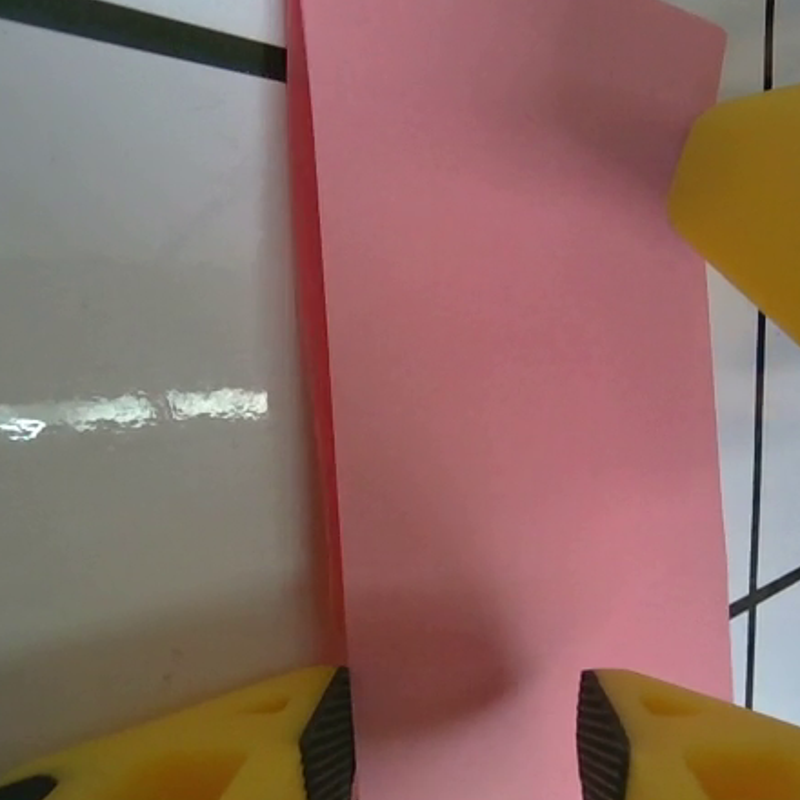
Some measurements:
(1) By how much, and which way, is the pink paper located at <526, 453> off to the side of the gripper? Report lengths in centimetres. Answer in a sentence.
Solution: To line the gripper up with the pink paper located at <526, 453>, it needs to move 1.0 centimetres right.
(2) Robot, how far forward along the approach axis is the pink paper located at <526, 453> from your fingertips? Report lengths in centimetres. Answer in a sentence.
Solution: In the gripper's forward direction, the gap from the tips to the pink paper located at <526, 453> measures 3.5 centimetres.
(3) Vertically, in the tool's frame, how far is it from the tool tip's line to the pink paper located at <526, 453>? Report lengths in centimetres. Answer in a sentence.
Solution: In the tool frame, the up-or-down offset from the tool line to the pink paper located at <526, 453> is 1.8 centimetres up.
